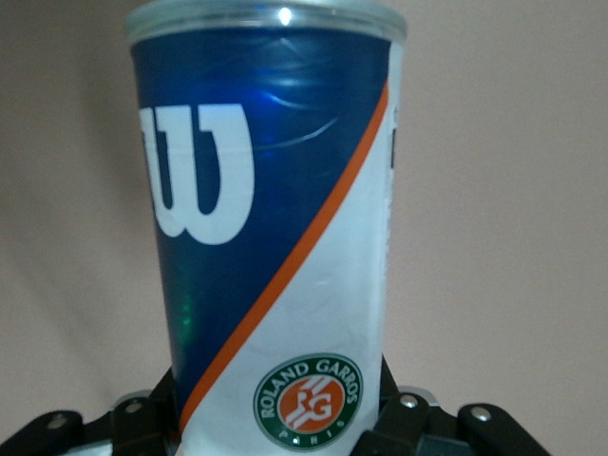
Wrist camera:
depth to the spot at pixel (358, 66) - 77 mm
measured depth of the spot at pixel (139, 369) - 211 mm
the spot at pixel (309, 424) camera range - 94 mm
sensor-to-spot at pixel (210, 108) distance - 75 mm
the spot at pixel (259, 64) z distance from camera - 72 mm
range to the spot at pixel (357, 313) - 93 mm
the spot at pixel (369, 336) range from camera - 102 mm
